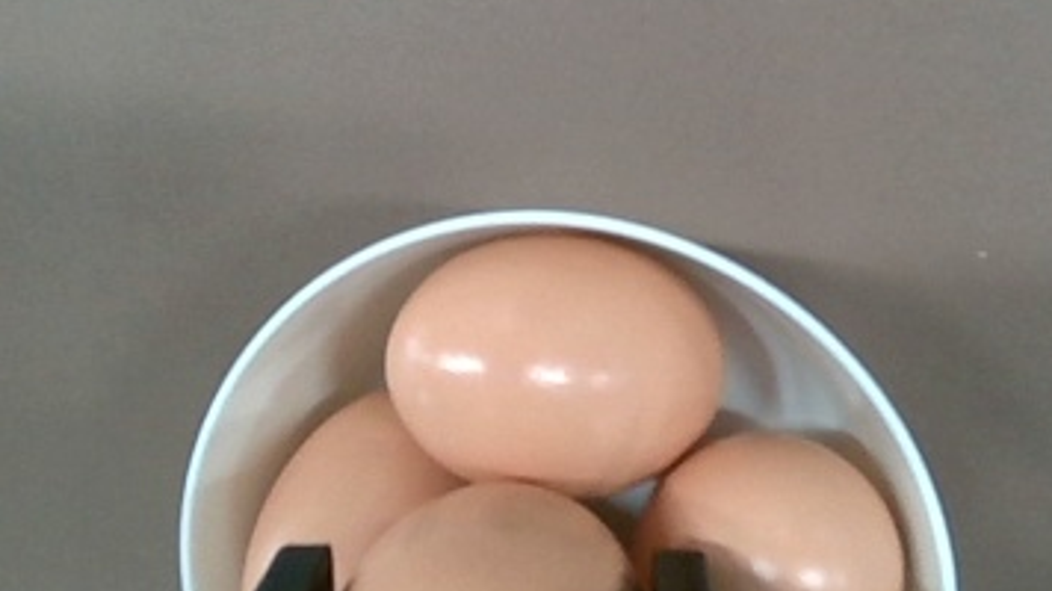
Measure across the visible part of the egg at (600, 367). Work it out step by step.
True span ≈ 5.1 cm
Opposite edges: (391, 336), (718, 386)
Span in the image = √((718 - 391)² + (386 - 336)²) = 331 px
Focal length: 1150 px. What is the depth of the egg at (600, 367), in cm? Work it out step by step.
Depth = focal length × true span / span in the image = 1150 × 5.1 / 331 = 17.7 cm
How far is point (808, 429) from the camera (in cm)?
18.9
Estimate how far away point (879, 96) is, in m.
0.199
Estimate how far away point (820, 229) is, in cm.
20.4
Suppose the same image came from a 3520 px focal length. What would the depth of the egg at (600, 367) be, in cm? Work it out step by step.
Depth = focal length × true span / span in the image = 3520 × 5.1 / 331 = 54.2 cm
